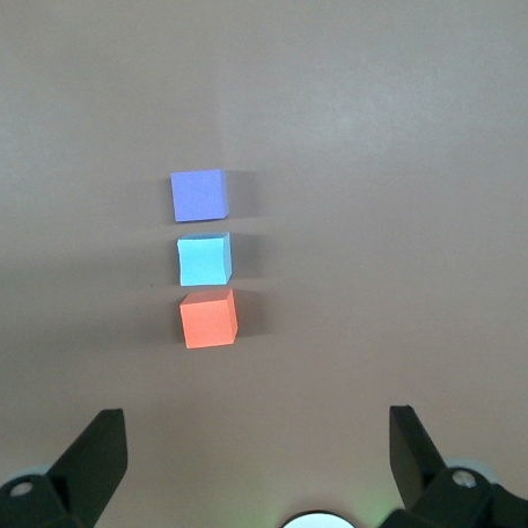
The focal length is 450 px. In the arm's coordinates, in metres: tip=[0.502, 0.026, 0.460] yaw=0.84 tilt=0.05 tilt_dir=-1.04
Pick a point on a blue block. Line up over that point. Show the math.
Blue block: at (198, 191)
Going straight down, the gripper lands at: (281, 240)
Gap right in the picture ≈ -0.100 m
Gap up in the picture ≈ 0.070 m
Picture right, in the arm's axes = (cos(yaw), sin(yaw)) = (cos(0.84), sin(0.84)) = (0.667, 0.745)
Picture up, in the arm's axes = (-sin(yaw), cos(yaw)) = (-0.745, 0.667)
Move = gap right × picture right + gap up × picture up = -0.100 × (0.667, 0.745) + 0.070 × (-0.745, 0.667) = (-0.119, -0.028) m
Target = tip + move = (0.502, 0.026) + (-0.119, -0.028) = (0.383, -0.002) m
Length of the move = √((-0.119)² + (-0.028)²) = 0.122 m
Lined up already (within 0.02 m)? 0.122 ≥ 0.02, so no
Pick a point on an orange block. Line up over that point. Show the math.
Orange block: at (209, 310)
Going straight down, the gripper lands at: (281, 240)
Gap right in the picture ≈ -0.094 m
Gap up in the picture ≈ -0.083 m
Picture right, in the arm's axes = (cos(yaw), sin(yaw)) = (cos(0.84), sin(0.84)) = (0.667, 0.745)
Picture up, in the arm's axes = (-sin(yaw), cos(yaw)) = (-0.745, 0.667)
Move = gap right × picture right + gap up × picture up = -0.094 × (0.667, 0.745) + (-0.083) × (-0.745, 0.667) = (-0.001, -0.125) m
Target = tip + move = (0.502, 0.026) + (-0.001, -0.125) = (0.501, -0.099) m
Length of the move = √((-0.001)² + (-0.125)²) = 0.125 m
Lined up already (within 0.02 m)? 0.125 ≥ 0.02, so no
